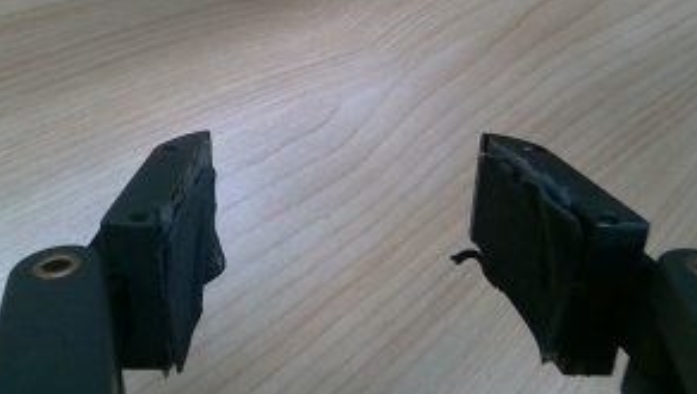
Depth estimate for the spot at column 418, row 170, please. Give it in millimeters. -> 186 mm
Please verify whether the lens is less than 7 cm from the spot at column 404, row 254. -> no
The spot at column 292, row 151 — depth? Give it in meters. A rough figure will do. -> 0.17 m
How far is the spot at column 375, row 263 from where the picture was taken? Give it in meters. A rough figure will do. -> 0.17 m
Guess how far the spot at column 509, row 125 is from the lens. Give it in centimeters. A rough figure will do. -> 21 cm
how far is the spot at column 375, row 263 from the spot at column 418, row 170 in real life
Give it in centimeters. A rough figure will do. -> 4 cm
